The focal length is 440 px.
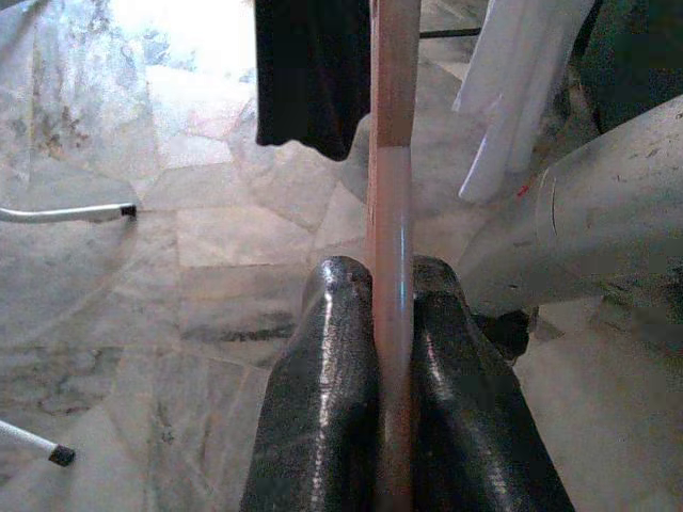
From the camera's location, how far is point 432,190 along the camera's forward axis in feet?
3.216

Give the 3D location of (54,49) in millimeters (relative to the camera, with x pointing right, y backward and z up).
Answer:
(-837, -1248, 585)

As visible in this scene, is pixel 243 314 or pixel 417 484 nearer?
pixel 417 484

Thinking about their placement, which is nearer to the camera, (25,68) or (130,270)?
(130,270)

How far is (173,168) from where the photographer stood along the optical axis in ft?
3.357

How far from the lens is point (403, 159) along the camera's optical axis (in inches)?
2.80

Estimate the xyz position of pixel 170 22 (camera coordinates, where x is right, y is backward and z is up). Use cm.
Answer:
(-52.7, -129.6, 68.8)

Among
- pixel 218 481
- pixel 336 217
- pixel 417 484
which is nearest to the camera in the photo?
pixel 417 484

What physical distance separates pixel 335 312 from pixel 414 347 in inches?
0.52

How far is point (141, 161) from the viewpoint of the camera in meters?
1.035

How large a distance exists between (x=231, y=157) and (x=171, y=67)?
39.0 centimetres

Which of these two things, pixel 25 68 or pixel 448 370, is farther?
pixel 25 68

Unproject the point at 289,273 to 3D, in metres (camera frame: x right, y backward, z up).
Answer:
(-0.117, -0.891, -0.039)

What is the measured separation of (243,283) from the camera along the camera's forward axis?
88.3 centimetres

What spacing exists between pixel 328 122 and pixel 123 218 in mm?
510

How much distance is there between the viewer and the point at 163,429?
75.8cm

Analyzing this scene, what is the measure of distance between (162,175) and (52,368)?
461mm

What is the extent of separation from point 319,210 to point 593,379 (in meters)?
0.640

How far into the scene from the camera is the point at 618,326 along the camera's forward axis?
0.868 m

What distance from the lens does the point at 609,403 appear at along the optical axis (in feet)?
2.702

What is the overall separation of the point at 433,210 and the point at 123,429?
2.399 feet

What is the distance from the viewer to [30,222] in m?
0.848

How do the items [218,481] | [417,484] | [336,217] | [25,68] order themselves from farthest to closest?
1. [25,68]
2. [336,217]
3. [218,481]
4. [417,484]
